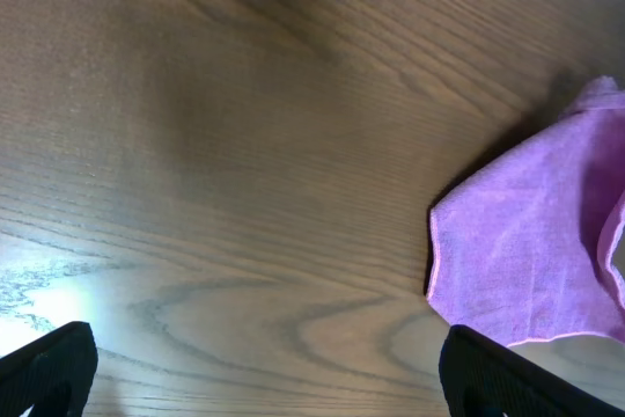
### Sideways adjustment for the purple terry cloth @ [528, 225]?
right 26.7 centimeters

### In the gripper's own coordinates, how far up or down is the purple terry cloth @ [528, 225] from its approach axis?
down 10.8 centimeters

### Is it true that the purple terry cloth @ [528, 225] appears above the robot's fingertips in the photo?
yes

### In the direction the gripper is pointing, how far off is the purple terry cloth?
26.2 centimeters

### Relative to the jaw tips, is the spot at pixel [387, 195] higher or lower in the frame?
higher

